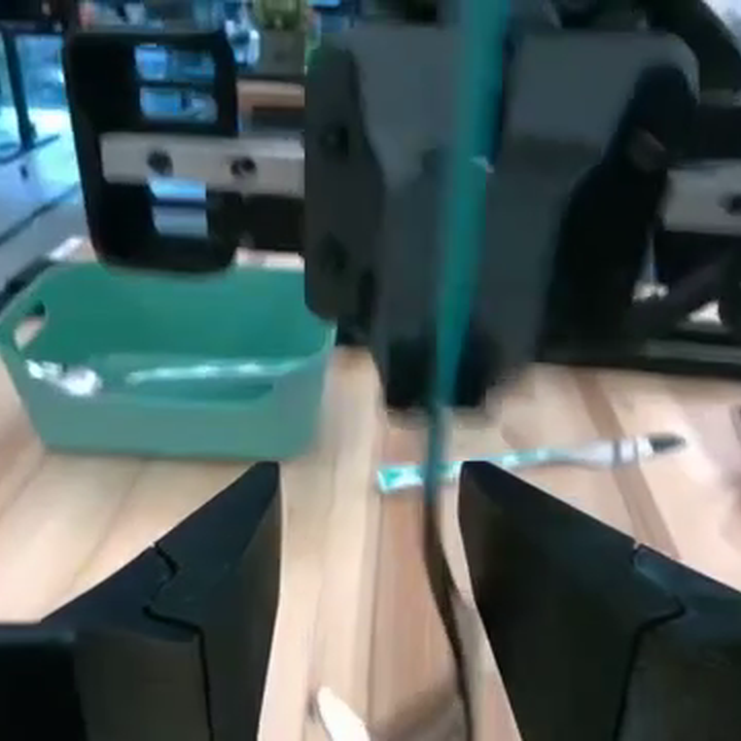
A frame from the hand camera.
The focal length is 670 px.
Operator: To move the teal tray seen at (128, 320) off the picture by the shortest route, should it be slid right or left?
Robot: Left
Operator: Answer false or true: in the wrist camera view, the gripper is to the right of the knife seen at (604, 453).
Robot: False
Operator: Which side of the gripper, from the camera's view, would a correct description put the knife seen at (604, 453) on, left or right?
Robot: Right
